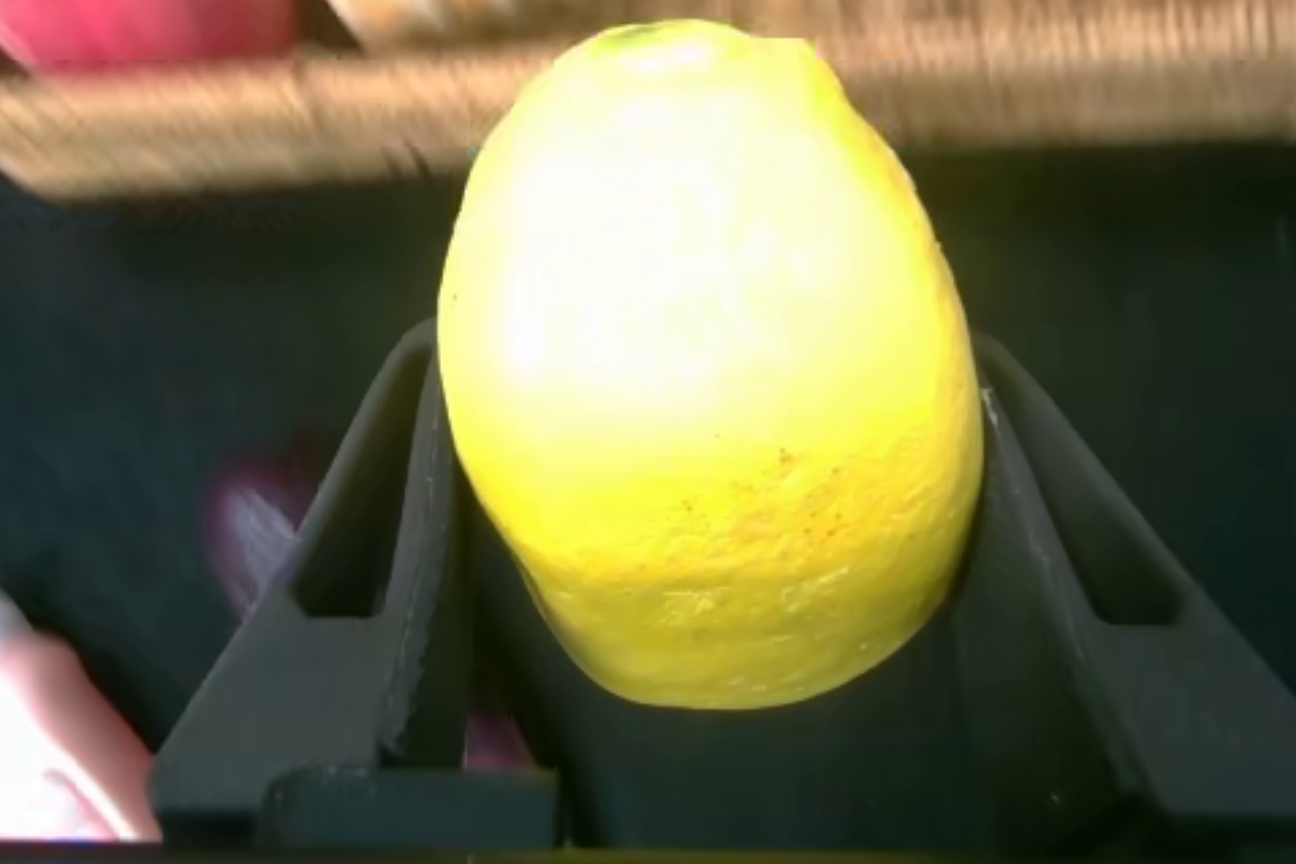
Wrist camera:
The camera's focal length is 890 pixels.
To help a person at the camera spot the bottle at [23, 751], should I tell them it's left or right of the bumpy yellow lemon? left
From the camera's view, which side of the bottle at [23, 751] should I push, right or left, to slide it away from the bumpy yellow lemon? right
